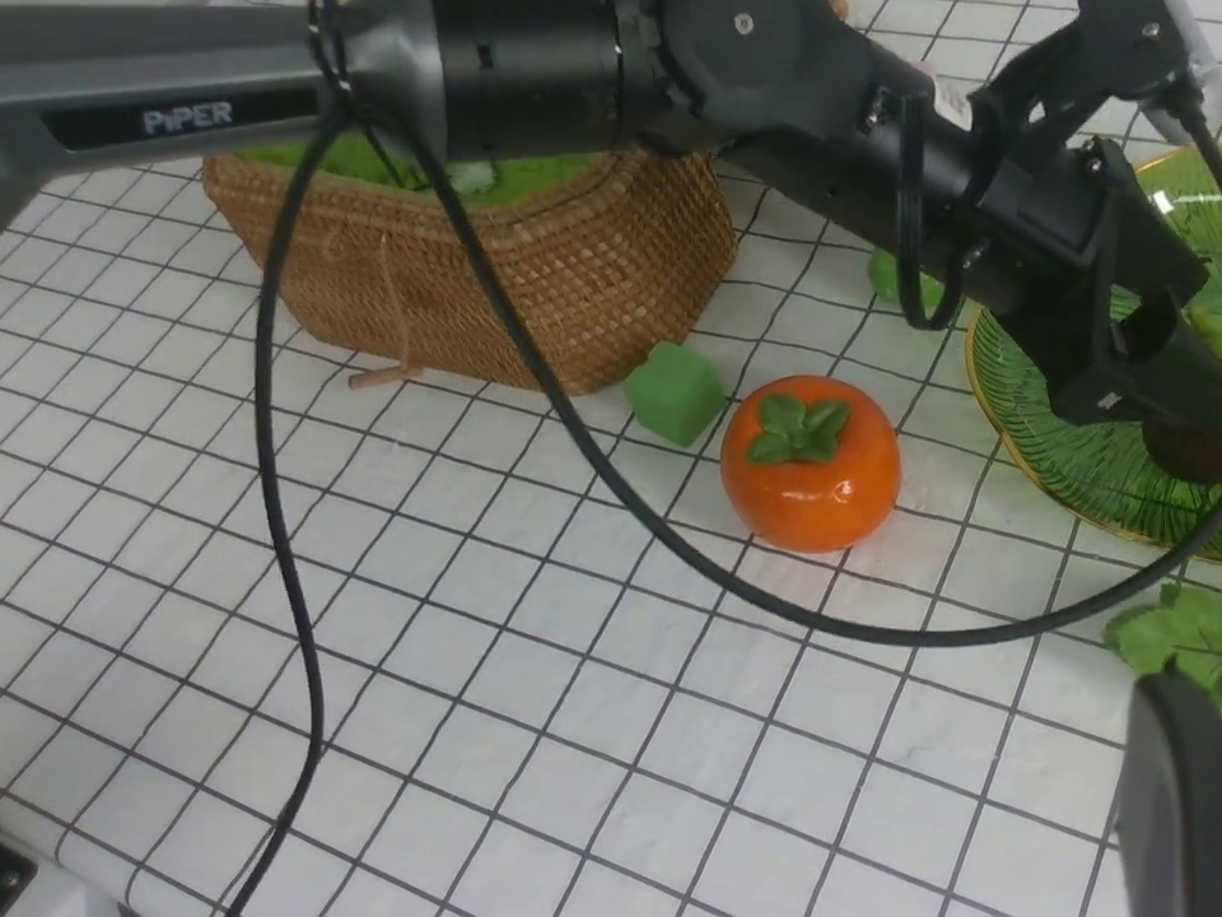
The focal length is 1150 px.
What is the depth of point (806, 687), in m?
0.506
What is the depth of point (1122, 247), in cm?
43.4
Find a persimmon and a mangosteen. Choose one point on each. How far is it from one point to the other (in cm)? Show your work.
Persimmon: pixel (811, 443), depth ≈ 50.5 cm
Mangosteen: pixel (1195, 456), depth ≈ 48.9 cm
Gap across the image ≈ 16.2 cm
Depth gap = 50.5 - 48.9 = 1.6 cm
Distance = √(gap across the image² + depth gap²) = √(16.2² + 1.6²) = 16.3 cm
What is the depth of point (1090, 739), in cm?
46.8
